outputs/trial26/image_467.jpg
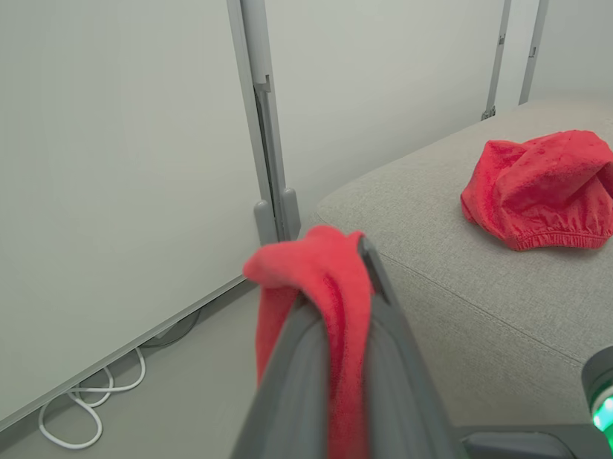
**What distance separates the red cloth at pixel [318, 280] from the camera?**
Approx. 79 millimeters.

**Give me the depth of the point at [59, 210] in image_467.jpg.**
Approx. 590 millimeters.

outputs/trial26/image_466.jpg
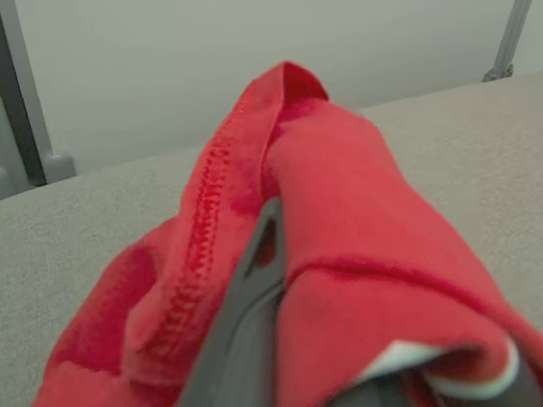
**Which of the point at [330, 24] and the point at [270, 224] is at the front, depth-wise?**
The point at [270, 224].

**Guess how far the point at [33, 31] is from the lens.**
Approx. 538 millimeters.

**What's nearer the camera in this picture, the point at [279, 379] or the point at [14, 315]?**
The point at [279, 379].

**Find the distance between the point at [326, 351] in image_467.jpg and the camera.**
Approx. 71 millimeters.

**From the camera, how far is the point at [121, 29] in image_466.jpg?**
Approx. 589 millimeters.

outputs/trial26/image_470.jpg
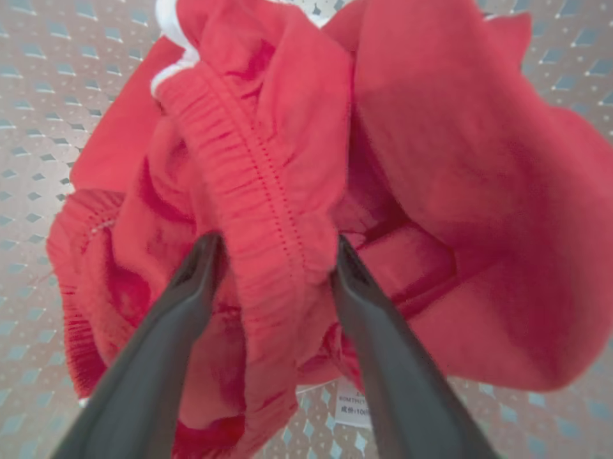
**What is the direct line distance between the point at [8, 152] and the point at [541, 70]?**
Approx. 223 millimeters.

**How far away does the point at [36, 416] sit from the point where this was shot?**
Approx. 123 millimeters.

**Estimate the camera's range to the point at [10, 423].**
Approx. 114 millimeters.

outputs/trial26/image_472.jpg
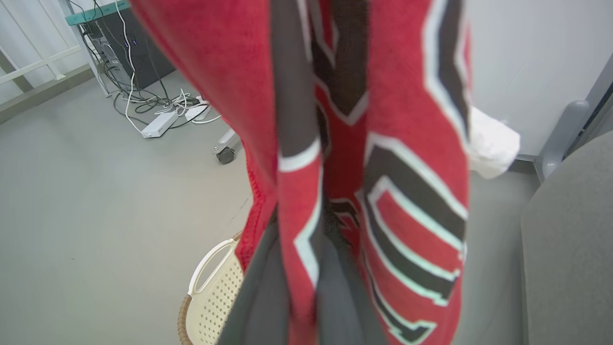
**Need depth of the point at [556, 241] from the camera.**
Approx. 316 millimeters.

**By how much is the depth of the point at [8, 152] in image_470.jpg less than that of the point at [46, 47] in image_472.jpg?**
1667 millimeters.

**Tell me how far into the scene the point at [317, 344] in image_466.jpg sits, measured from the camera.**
Approx. 62 millimeters.

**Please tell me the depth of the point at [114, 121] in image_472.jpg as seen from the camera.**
Approx. 1334 millimeters.

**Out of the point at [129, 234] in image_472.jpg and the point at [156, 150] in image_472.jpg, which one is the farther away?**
The point at [156, 150] in image_472.jpg.

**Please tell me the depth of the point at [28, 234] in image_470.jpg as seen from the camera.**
Approx. 144 millimeters.

